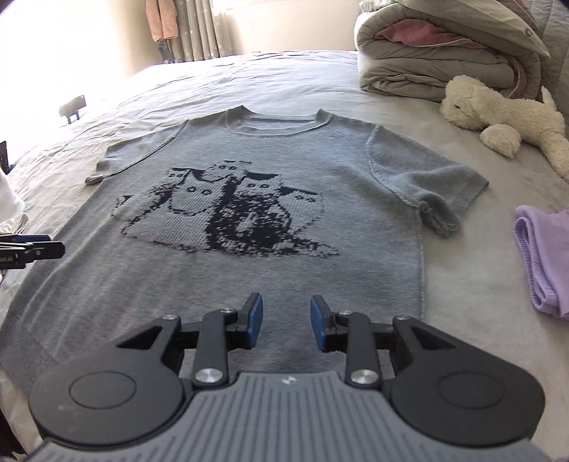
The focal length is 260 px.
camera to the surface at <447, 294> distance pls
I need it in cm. 18.8
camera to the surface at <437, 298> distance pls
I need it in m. 0.188
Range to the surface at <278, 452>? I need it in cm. 3.6
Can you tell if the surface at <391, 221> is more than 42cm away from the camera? No.
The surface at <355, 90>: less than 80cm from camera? Yes.
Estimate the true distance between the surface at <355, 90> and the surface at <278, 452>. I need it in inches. 27.2
